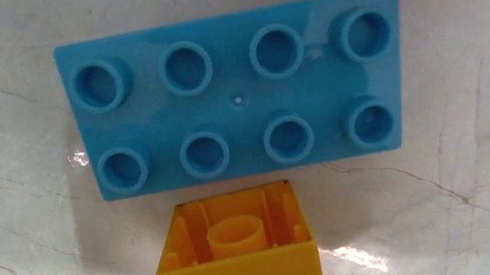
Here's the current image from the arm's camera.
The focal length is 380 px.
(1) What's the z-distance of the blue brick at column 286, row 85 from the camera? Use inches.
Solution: 2.8 inches
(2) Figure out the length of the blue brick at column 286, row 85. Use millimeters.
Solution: 62 millimeters
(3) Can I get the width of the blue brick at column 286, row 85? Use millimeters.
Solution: 30 millimeters
